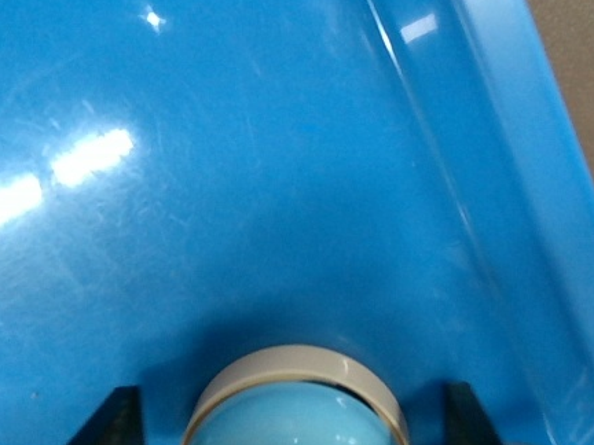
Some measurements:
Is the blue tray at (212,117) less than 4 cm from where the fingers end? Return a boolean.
false
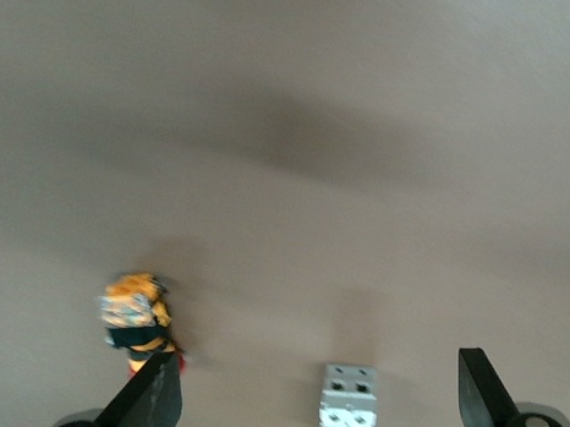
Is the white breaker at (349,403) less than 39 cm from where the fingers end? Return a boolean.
true
